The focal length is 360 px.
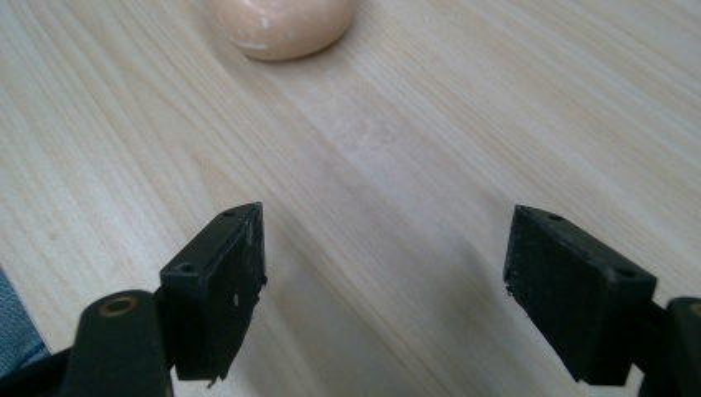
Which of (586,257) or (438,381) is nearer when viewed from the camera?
(586,257)

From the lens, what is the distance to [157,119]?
0.132m

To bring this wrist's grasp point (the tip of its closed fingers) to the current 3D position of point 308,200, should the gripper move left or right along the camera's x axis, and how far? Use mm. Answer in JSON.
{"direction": "left", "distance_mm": 23}

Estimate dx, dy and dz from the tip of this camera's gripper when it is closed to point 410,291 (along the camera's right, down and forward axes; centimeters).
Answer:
(1.0, 2.3, 0.0)

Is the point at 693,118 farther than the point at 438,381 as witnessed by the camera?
Yes

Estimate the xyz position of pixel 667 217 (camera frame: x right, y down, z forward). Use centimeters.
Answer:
(10.7, 0.7, 12.0)

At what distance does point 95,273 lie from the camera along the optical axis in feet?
0.375

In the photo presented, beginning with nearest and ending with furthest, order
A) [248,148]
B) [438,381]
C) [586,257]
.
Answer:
[586,257] < [438,381] < [248,148]

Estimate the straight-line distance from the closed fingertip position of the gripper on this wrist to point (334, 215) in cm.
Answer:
1.6

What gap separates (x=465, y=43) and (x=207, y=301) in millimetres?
133

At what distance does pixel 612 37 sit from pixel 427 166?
9.6cm

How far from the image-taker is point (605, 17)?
0.146 meters

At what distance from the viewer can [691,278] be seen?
11.4 cm

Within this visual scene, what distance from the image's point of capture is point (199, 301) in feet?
0.205

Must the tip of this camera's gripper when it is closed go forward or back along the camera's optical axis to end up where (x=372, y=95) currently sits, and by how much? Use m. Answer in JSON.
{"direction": "forward", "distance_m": 0.023}

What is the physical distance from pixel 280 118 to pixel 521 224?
0.290ft

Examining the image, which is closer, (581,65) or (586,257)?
(586,257)

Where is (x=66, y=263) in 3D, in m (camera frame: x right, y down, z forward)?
(-0.092, 0.021, 0.115)

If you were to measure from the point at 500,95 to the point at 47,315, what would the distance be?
0.170 meters

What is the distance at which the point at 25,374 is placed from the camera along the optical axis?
5.4cm

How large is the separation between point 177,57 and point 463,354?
148 millimetres

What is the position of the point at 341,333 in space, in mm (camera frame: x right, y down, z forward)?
(-3, 41, 109)

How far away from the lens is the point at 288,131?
130 mm

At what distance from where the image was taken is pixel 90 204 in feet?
0.400

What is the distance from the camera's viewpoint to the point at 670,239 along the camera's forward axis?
11.8 cm

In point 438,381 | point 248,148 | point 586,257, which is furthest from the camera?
point 248,148

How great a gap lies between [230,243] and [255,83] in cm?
8.4
